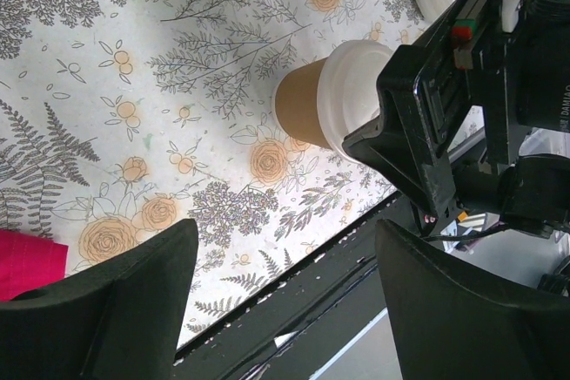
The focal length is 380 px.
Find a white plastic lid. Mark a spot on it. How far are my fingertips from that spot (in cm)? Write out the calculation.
Where the fingertips would meet: pixel (287, 222), depth ≈ 14.9 cm
White plastic lid: pixel (359, 57), depth ≈ 25.3 cm
Forward = object depth - fingertip depth = 25.3 - 14.9 = 10.4 cm
Right of the fingertips ≈ 4.7 cm
Down from the fingertips ≈ -9.8 cm
Distance = √(forward² + right² + down²) = √(10.4² + 4.7² + (-9.8)²) = 15.0 cm
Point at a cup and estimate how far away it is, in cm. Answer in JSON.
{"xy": [325, 97], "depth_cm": 24.9}
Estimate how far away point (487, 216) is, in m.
0.545
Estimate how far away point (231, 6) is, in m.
0.304
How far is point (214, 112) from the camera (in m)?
0.309
